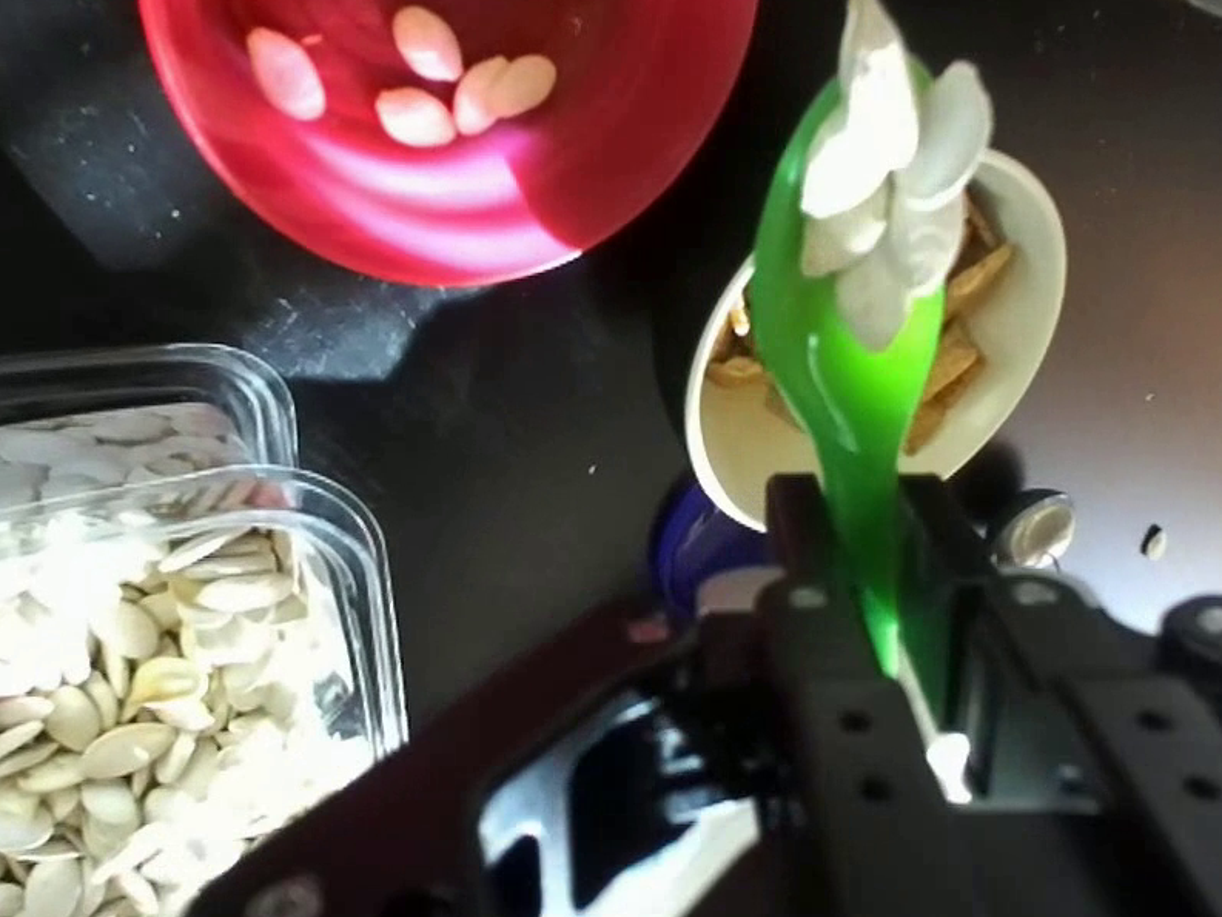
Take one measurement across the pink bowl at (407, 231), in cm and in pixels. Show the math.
Real size ≈ 11.7 cm
Edges: (156, 70), (738, 70)
Size in the image = 738 - 156 = 582 px
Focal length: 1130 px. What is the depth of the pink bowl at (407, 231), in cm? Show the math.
Distance from the camera = focal length × real size / size in the image = 1130 × 11.7 / 582 = 22.7 cm
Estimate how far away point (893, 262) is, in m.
0.151
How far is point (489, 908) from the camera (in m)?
0.086
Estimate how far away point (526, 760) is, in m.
0.098
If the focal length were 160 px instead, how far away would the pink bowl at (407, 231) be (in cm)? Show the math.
Distance from the camera = focal length × real size / size in the image = 160 × 11.7 / 582 = 3.2 cm
